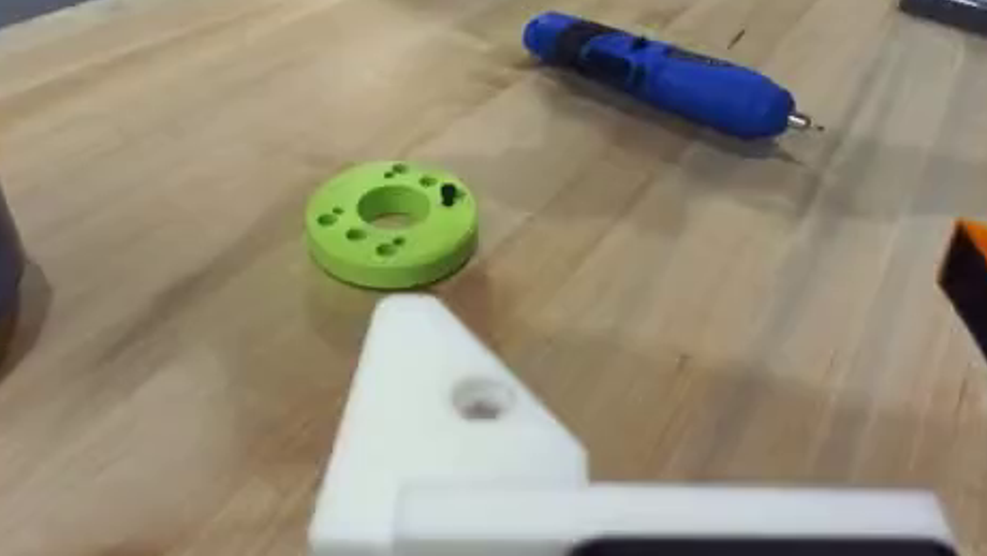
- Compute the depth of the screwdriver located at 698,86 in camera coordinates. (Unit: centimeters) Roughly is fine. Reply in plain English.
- Seen from the camera, the screwdriver located at 698,86 lies at a depth of 53 cm.
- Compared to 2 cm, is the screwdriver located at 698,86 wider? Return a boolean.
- True
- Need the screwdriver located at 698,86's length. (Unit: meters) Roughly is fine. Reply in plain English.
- The real-world length of the screwdriver located at 698,86 comes to approximately 0.22 m.
